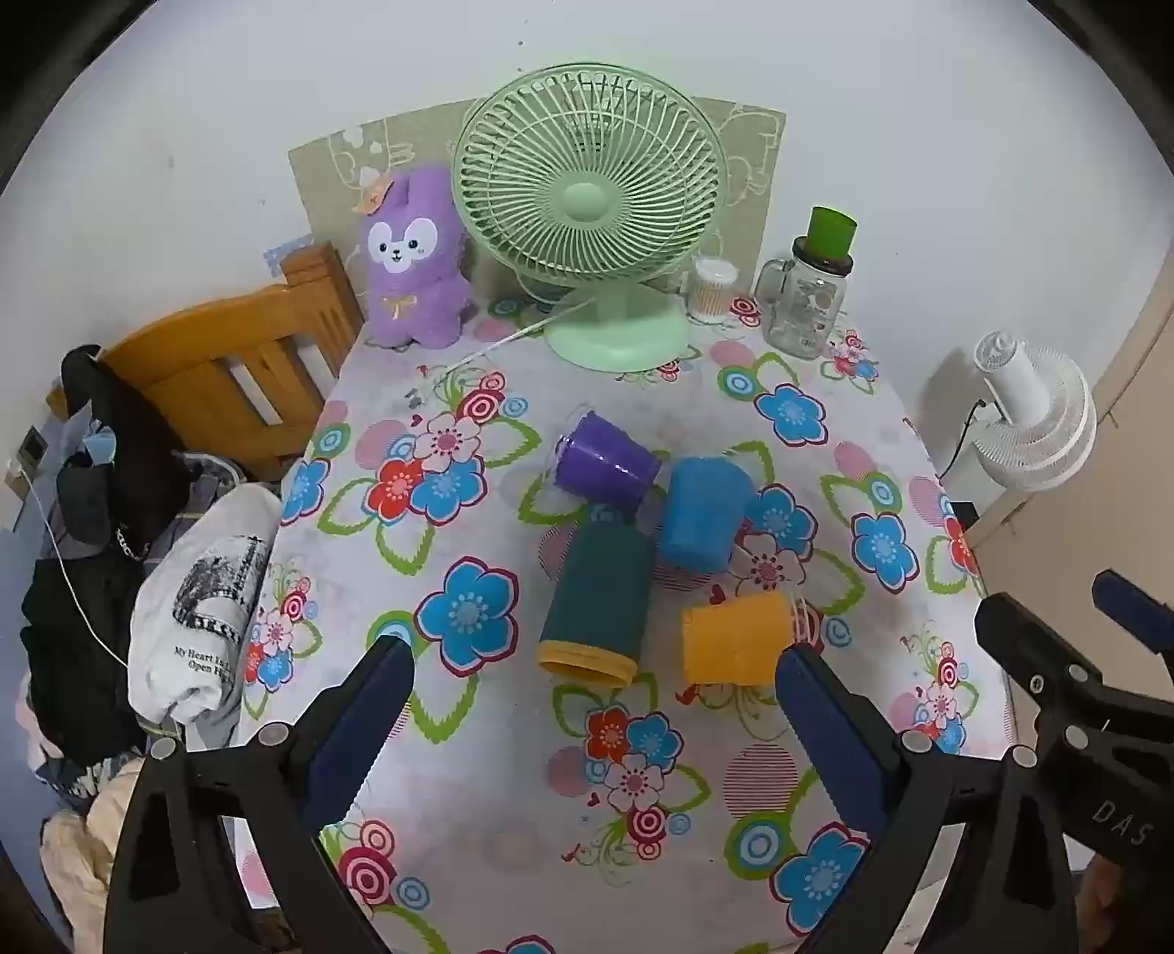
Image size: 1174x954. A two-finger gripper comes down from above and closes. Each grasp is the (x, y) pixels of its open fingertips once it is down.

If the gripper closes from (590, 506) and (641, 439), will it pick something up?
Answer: Yes

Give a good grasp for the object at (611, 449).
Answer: [[577, 505], [637, 433]]

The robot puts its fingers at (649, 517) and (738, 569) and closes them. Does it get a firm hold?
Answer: Yes

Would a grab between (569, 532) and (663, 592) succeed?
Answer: Yes

